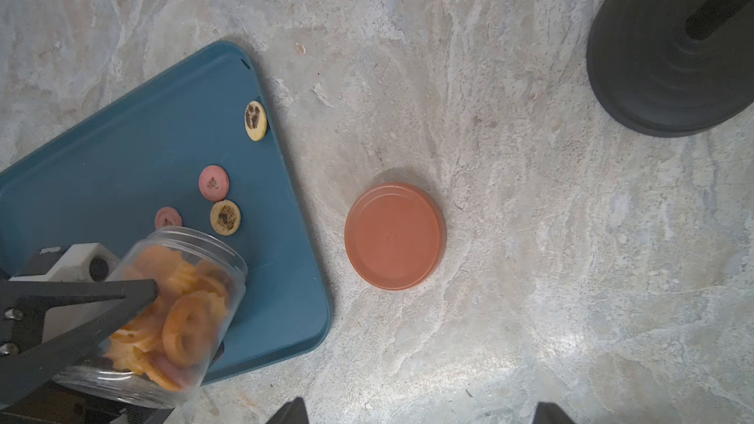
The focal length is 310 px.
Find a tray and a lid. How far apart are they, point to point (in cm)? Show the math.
Tray: at (131, 136), depth ~ 31.5 cm
Lid: at (394, 236), depth ~ 25.6 cm
Gap in the image plane ~ 28.6 cm
Depth gap = 31.5 - 25.6 = 5.9 cm
Distance = sqrt(gap in the image plane**2 + depth gap**2) = sqrt(28.6**2 + 5.9**2) = 29.2 cm
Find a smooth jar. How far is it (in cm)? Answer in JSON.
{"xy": [204, 281], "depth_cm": 24.4}
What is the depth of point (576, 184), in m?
0.238
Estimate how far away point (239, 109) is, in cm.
28.9
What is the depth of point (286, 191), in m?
0.285
